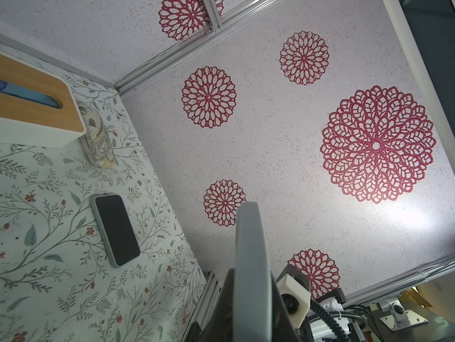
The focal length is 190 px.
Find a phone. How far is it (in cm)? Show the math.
Pixel: (107, 203)
Edge pixels: (103, 194), (127, 261)
Span in pixels = √((127 − 103)² + (261 − 194)²) = 71 px
Physical span ≈ 14.9 cm
Distance from the camera = focal length × physical span / span in pixels = 190 × 14.9 / 71 = 39.9 cm
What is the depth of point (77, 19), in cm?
43.9
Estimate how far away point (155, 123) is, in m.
0.726
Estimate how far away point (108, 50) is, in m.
0.554
